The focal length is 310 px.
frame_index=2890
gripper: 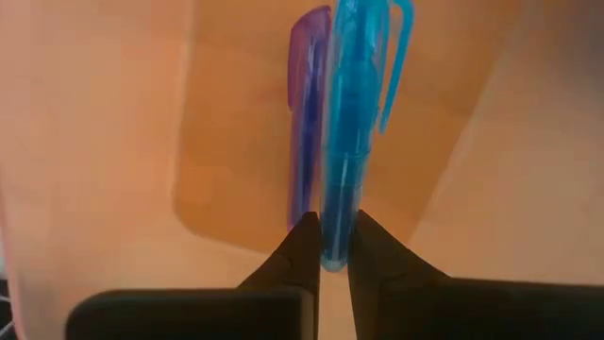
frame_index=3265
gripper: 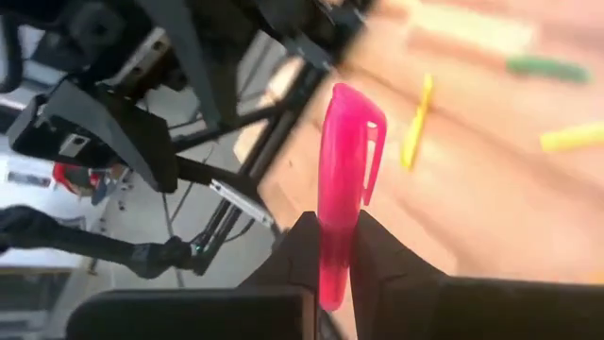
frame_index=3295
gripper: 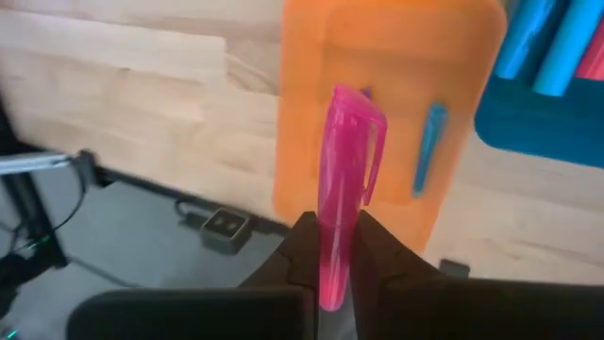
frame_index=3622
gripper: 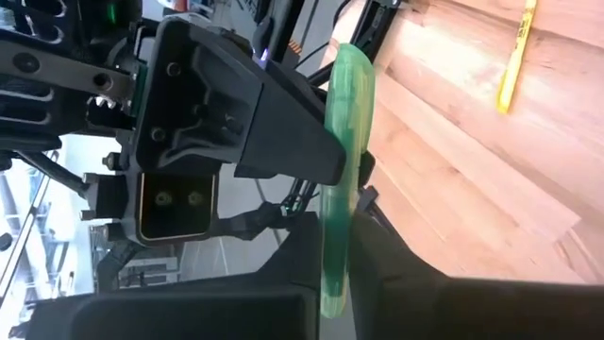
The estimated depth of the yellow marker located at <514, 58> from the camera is 36 cm.
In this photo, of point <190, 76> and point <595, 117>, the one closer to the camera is point <190, 76>.
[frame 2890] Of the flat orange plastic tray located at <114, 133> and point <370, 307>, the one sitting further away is the flat orange plastic tray located at <114, 133>.
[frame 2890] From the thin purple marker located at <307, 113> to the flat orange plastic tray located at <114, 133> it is 8 cm.
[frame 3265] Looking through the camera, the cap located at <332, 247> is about 9 cm away.
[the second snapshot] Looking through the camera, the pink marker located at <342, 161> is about 8 cm away.
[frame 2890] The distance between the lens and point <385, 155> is 12 cm.
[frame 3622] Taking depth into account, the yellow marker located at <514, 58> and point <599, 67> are 8 cm apart.
